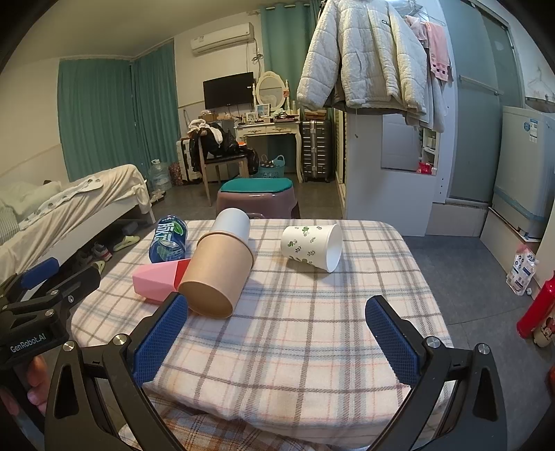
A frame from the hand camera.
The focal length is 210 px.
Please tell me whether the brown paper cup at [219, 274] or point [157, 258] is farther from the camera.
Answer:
It's point [157, 258].
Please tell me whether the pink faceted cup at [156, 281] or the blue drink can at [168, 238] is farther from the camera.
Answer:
It's the blue drink can.
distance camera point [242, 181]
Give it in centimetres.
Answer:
The depth is 95.4 centimetres.
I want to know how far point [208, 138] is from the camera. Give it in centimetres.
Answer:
It's roughly 170.1 centimetres from the lens.
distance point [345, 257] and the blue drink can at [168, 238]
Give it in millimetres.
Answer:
My estimate is 300 millimetres.
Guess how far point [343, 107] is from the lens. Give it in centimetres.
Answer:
It's roughly 91.6 centimetres from the lens.
